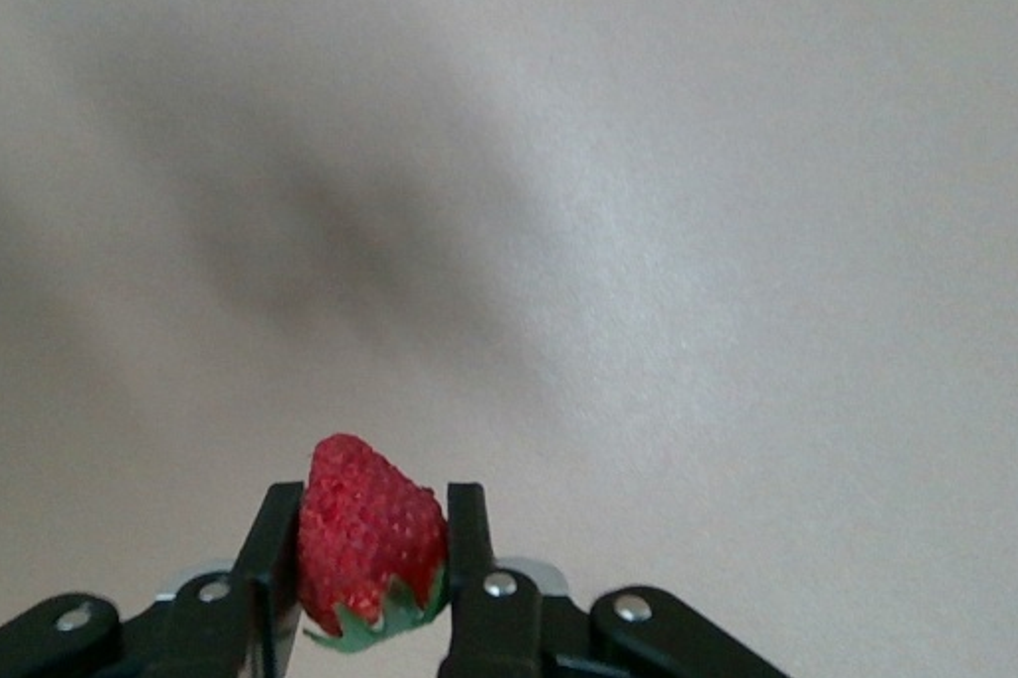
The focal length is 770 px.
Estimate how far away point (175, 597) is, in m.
0.117
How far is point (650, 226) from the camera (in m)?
0.255
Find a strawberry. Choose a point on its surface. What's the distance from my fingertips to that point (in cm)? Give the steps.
Where the fingertips would meet: at (376, 524), depth ~ 16.4 cm
Strawberry: at (371, 528), depth ~ 13.3 cm
Ahead = object depth - fingertip depth = 13.3 - 16.4 = -3.1 cm
Right of the fingertips ~ 0.1 cm
Down from the fingertips ~ -1.0 cm
Distance = sqrt(ahead**2 + right**2 + down**2) = sqrt((-3.1)**2 + 0.1**2 + (-1.0)**2) = 3.3 cm
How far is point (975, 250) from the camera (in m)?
0.248
